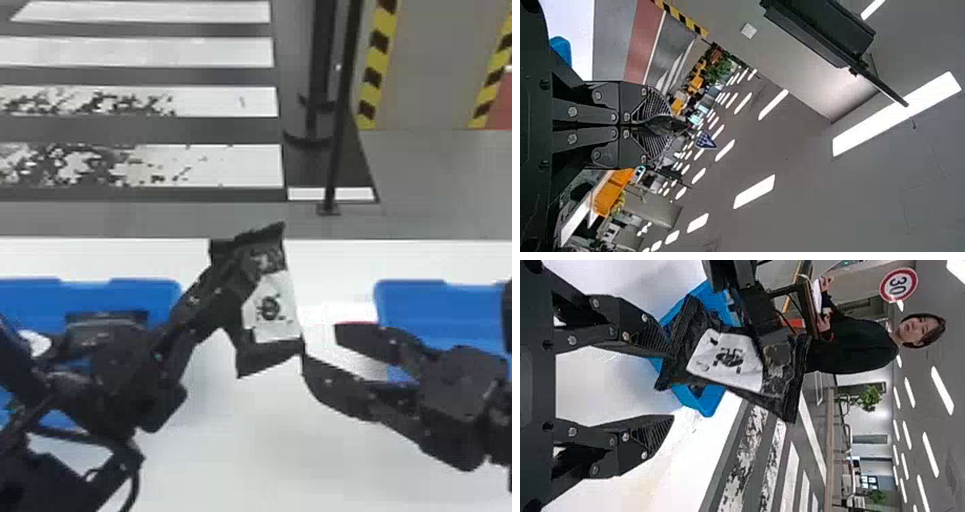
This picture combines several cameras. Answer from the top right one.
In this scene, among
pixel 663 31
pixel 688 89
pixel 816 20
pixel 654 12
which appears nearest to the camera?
pixel 816 20

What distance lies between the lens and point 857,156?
2.230 meters

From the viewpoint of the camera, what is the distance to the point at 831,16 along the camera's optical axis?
4.828 ft

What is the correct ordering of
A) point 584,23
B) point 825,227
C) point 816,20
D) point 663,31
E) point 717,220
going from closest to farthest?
point 584,23 < point 816,20 < point 825,227 < point 663,31 < point 717,220

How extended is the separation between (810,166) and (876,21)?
241.5cm

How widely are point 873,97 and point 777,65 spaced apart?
3.715ft

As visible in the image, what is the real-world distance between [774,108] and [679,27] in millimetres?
2637

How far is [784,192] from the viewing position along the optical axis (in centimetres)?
300.2

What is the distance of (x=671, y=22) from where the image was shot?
3965 mm

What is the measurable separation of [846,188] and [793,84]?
50.26 inches

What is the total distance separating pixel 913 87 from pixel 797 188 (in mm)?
1617

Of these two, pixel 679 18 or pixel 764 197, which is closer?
pixel 679 18

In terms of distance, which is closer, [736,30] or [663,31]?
[736,30]

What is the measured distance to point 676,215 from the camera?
6.390 m

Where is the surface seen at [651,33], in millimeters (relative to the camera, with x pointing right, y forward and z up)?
(-1385, 3435, 1386)

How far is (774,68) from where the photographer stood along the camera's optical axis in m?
2.607

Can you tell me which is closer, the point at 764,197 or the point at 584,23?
the point at 584,23

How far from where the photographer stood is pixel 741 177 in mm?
4566

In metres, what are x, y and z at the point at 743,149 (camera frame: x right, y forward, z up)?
(0.005, 5.382, -0.579)

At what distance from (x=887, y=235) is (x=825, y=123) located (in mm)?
1708

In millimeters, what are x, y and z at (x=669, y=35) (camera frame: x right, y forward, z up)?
(-1399, 4319, 1721)

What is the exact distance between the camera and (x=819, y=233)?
82.48 inches

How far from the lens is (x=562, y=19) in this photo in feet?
1.604
